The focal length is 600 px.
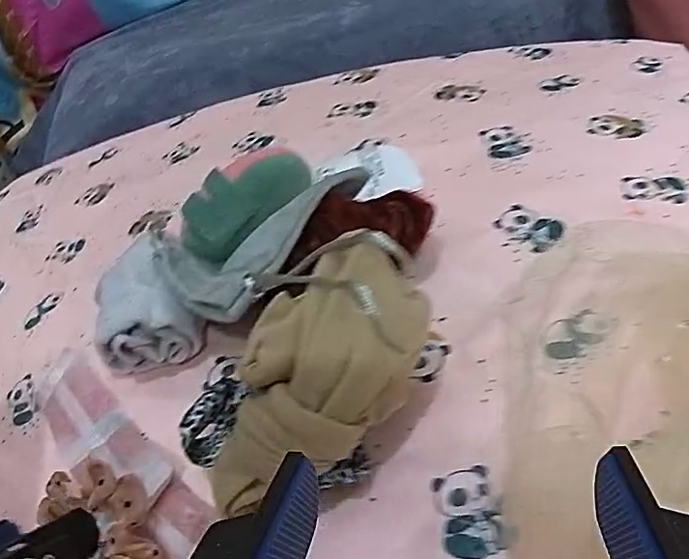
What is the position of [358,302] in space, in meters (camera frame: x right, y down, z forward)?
(0.004, 0.008, 0.195)

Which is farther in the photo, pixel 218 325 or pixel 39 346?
pixel 39 346

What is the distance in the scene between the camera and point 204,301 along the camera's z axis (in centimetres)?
23.9

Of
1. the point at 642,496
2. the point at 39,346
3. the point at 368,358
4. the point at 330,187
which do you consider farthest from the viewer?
the point at 39,346

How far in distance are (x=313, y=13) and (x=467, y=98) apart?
1.190 ft

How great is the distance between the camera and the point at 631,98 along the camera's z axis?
35.6 centimetres

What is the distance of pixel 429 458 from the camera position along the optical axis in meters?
0.211

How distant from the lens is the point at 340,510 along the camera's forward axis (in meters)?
0.206

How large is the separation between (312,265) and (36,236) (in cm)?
32.5

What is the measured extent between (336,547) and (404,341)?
77 mm

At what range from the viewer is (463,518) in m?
0.189

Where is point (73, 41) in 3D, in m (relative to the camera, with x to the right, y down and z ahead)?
(-0.448, -0.380, 0.841)

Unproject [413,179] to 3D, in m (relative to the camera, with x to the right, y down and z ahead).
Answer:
(0.035, -0.053, 0.309)

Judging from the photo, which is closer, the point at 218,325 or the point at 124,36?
the point at 218,325

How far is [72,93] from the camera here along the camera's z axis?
70.2cm

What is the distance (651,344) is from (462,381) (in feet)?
0.259

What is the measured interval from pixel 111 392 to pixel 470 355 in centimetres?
17.5

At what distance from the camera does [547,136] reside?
341 mm

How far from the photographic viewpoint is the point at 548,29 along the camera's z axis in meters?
0.653

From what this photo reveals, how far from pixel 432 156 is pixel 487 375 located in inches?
6.44

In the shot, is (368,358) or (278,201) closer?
(368,358)

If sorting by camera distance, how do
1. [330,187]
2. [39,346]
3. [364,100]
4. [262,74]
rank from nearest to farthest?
[330,187] < [39,346] < [364,100] < [262,74]

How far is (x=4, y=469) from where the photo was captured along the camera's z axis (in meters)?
0.267
